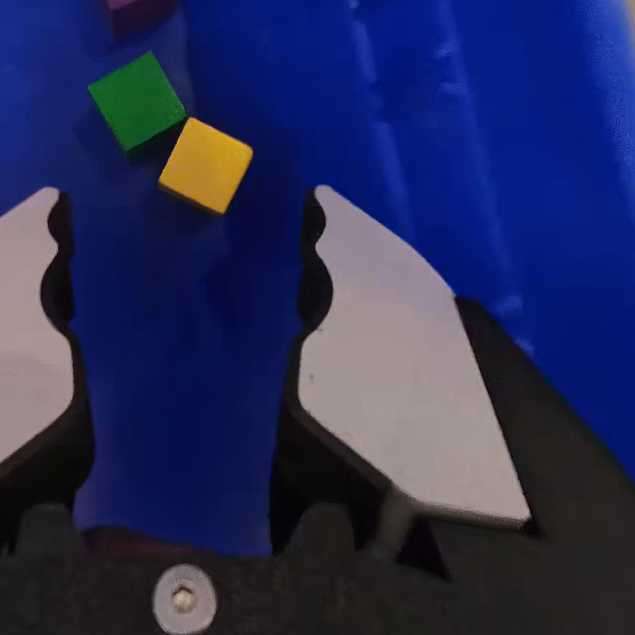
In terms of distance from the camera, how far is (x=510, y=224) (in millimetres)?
101

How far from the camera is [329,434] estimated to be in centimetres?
7.3

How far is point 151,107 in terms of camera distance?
13.0 cm

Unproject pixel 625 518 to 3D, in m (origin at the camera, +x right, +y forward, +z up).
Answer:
(0.032, 0.074, -0.021)

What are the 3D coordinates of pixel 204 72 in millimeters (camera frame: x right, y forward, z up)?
(-35, 152, 76)

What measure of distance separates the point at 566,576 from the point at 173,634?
4.0 centimetres

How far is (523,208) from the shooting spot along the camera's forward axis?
9.8 cm

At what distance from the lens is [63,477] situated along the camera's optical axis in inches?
2.77

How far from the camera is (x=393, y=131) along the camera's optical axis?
11.9 centimetres

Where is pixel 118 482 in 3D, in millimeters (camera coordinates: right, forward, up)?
(-63, 164, -50)

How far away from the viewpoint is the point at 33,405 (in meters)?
0.067

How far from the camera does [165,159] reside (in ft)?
0.501

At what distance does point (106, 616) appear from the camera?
50mm
